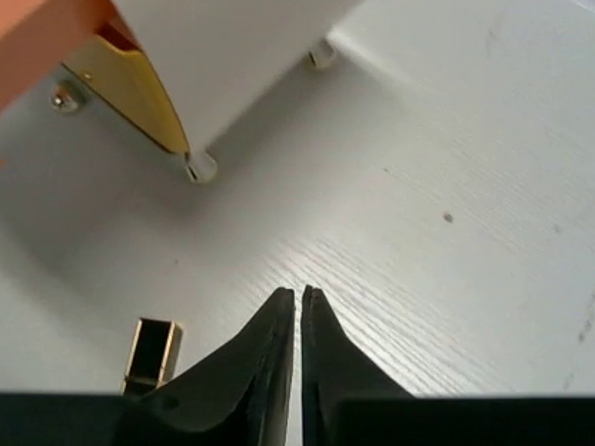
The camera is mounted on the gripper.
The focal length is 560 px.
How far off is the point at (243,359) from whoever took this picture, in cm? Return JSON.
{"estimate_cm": 10.1}

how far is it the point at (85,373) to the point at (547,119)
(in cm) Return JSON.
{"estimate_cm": 36.6}

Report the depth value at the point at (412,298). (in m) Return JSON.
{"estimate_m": 0.361}

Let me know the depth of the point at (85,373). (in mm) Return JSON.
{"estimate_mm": 359}

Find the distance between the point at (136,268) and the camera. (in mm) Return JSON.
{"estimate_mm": 385}

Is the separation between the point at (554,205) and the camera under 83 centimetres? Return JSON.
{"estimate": true}

